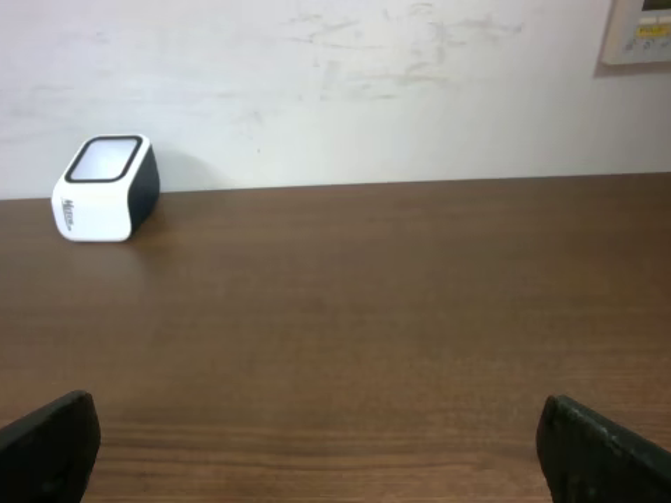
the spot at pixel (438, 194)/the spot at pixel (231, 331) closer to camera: The spot at pixel (231, 331)
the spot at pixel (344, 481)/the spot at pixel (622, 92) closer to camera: The spot at pixel (344, 481)
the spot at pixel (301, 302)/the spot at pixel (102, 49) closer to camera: The spot at pixel (301, 302)
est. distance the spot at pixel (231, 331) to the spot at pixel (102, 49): 15.6 in
